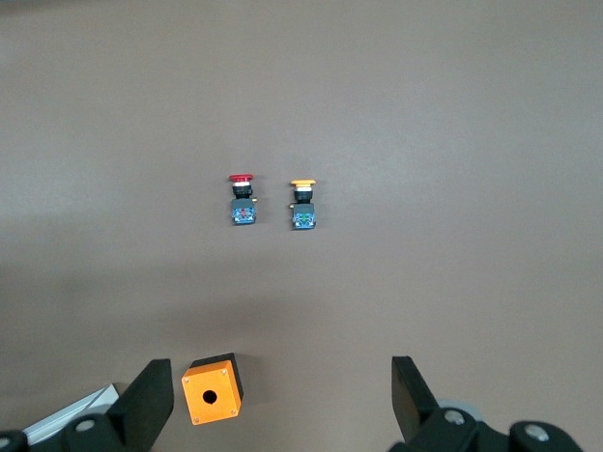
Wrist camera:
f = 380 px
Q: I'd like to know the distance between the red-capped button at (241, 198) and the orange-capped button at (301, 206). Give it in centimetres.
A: ~9.7cm
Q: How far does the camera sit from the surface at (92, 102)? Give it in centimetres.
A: ~60.3cm
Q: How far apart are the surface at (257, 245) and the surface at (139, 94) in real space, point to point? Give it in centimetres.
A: ~30.9cm
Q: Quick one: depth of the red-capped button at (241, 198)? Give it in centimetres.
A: ~59.2cm
